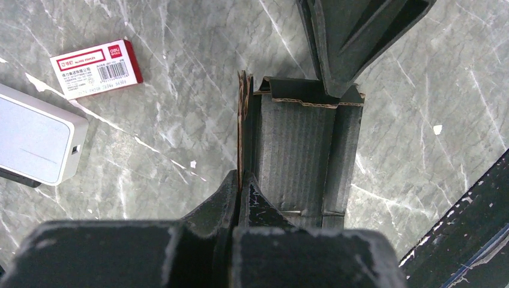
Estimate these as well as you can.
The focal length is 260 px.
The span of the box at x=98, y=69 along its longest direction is 7.1 centimeters.
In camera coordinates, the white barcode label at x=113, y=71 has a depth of 22.6 centimeters.
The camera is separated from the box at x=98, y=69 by 22.5 centimeters.
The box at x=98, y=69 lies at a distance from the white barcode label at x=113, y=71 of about 1.4 centimeters.
